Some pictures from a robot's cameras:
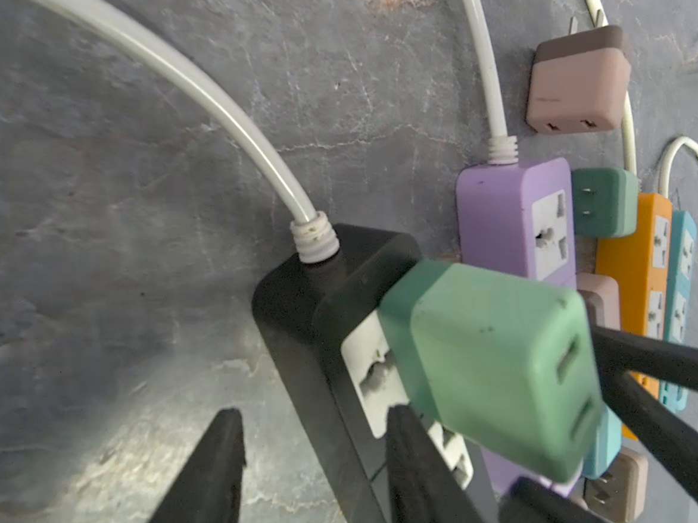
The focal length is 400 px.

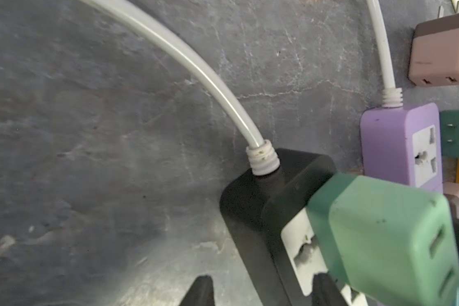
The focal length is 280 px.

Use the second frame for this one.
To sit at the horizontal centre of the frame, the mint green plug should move left.
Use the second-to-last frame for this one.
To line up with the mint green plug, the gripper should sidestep right.
